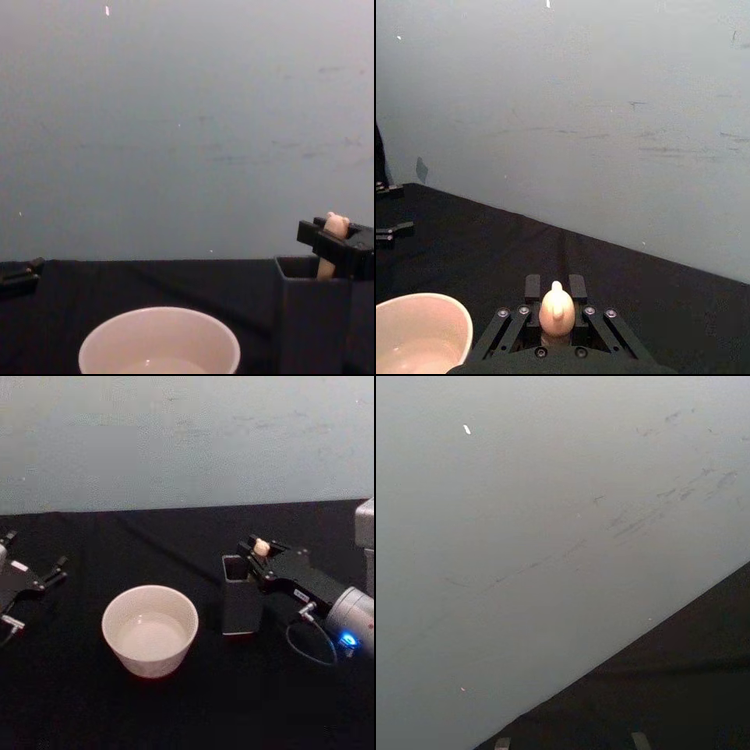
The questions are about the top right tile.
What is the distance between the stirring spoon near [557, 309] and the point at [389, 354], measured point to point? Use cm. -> 25.5 centimetres
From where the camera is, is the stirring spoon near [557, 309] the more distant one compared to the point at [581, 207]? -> No
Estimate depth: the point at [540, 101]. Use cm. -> 49.5 centimetres
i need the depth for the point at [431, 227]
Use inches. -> 23.3 inches
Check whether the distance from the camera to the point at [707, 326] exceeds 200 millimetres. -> Yes
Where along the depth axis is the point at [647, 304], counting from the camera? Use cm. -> 36.8 centimetres
